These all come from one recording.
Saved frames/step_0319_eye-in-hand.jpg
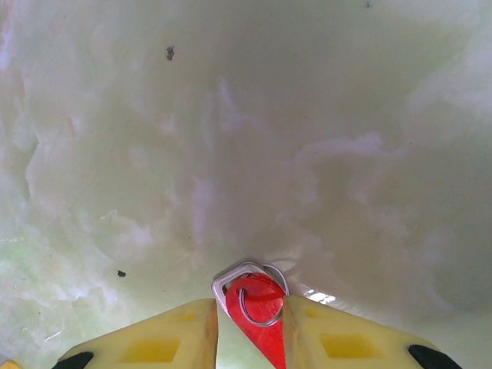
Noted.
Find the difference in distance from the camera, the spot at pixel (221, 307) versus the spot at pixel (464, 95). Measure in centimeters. 4.3 centimetres
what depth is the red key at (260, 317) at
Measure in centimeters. 10.6 centimetres
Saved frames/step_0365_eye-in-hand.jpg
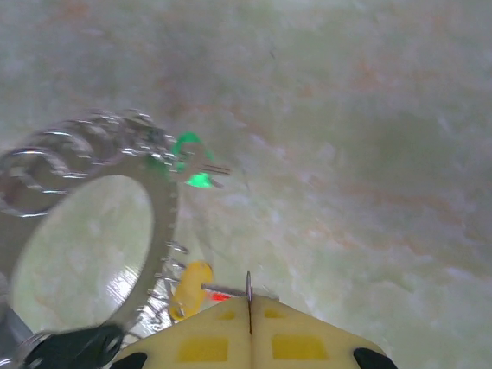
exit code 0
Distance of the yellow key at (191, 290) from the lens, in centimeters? 27.4 centimetres
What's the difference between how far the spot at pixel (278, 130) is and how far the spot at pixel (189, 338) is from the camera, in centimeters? 21.4 centimetres
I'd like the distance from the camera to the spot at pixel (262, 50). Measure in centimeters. 30.6 centimetres
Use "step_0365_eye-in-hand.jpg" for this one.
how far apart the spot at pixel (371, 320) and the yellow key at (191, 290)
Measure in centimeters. 13.8 centimetres
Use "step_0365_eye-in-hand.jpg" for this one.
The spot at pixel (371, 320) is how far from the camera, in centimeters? 23.7 centimetres
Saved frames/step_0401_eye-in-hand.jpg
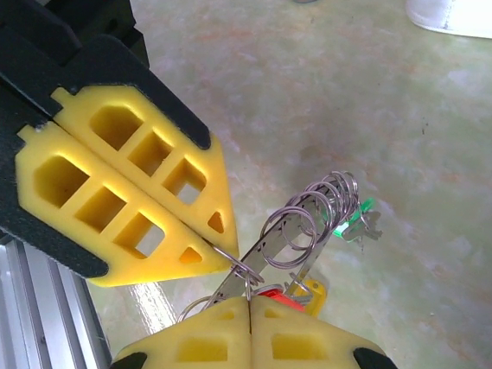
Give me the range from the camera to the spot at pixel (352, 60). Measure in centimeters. 35.2 centimetres
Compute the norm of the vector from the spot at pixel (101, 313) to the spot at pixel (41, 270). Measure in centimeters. 9.0 centimetres
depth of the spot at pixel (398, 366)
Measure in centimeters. 22.6 centimetres
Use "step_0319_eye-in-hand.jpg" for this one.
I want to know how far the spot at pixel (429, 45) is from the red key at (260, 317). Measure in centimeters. 8.7 centimetres
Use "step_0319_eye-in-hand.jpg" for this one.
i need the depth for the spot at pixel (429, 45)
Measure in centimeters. 7.1 centimetres
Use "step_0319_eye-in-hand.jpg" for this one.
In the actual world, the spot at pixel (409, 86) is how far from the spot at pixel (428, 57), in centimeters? 0.7 centimetres
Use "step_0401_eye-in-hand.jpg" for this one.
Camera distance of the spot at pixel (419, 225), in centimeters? 26.3 centimetres
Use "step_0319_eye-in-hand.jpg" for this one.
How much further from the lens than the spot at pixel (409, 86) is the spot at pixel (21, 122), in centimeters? 4.9 centimetres
